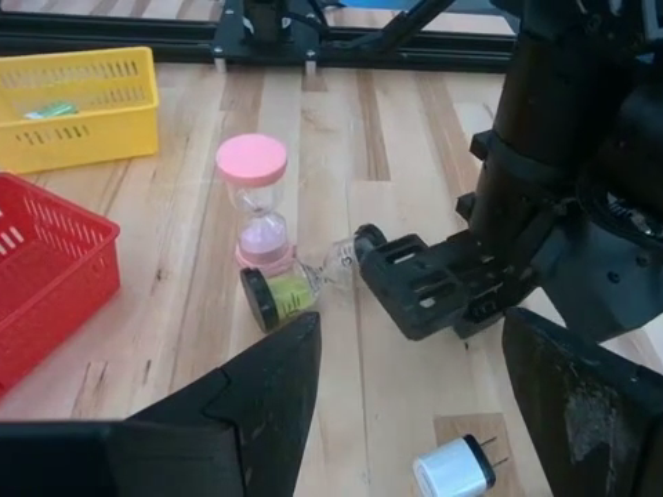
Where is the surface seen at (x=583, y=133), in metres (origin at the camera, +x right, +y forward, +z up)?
(0.103, 0.173, 0.047)

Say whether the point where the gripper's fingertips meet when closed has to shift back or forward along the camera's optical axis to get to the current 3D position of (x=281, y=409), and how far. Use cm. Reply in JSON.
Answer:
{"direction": "back", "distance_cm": 3.3}

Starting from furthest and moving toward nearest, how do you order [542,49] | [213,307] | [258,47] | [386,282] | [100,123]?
1. [258,47]
2. [100,123]
3. [213,307]
4. [386,282]
5. [542,49]

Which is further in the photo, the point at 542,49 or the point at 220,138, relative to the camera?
the point at 220,138

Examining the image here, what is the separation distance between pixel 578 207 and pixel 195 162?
13.64 inches

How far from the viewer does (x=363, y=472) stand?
25.7 cm

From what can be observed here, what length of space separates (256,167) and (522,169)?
159 millimetres

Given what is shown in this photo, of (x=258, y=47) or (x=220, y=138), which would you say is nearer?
(x=220, y=138)

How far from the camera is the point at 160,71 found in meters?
0.55

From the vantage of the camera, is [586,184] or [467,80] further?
[467,80]

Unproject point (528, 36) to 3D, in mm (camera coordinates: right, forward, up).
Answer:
(77, 169, 83)

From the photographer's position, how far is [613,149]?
0.15 metres

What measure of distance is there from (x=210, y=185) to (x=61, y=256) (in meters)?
0.13

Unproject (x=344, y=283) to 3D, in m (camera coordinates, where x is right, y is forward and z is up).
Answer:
(0.011, 0.345, -0.027)

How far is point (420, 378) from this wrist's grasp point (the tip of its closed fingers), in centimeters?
20.3

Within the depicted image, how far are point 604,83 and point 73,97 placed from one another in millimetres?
484

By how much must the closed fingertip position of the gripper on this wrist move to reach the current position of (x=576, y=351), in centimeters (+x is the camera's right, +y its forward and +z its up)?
(2.3, -3.2, 0.2)

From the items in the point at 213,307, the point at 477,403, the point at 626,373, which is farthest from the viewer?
the point at 213,307

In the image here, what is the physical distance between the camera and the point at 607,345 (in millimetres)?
308

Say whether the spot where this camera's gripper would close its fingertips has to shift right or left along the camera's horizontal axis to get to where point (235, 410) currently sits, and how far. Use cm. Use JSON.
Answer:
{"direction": "left", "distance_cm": 3.4}

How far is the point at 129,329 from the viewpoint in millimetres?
320

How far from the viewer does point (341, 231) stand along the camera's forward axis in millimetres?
382

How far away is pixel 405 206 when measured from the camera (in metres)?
0.40

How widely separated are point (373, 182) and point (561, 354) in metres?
0.36

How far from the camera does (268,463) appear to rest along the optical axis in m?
0.07

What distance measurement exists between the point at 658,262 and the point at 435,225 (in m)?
0.21

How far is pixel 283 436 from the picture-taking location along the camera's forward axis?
3.00 inches
